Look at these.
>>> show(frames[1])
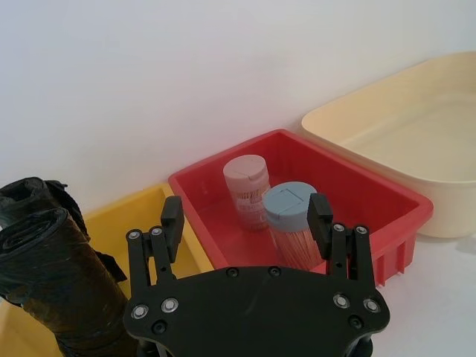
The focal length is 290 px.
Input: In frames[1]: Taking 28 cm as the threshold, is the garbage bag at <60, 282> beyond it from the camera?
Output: no
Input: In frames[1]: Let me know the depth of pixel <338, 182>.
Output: 34.8 cm
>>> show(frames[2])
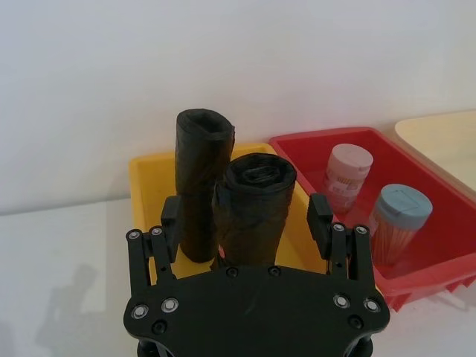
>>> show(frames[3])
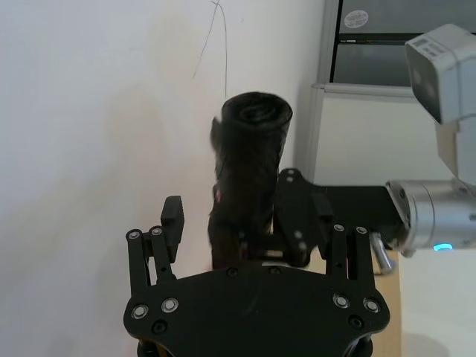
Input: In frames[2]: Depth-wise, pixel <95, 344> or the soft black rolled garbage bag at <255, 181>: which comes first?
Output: the soft black rolled garbage bag at <255, 181>
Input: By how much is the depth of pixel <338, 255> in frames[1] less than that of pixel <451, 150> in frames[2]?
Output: 41.4 cm
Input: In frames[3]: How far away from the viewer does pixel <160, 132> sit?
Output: 29.6 cm
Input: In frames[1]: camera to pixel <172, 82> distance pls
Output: 35.5 cm
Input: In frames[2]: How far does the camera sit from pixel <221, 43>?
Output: 32.5 cm
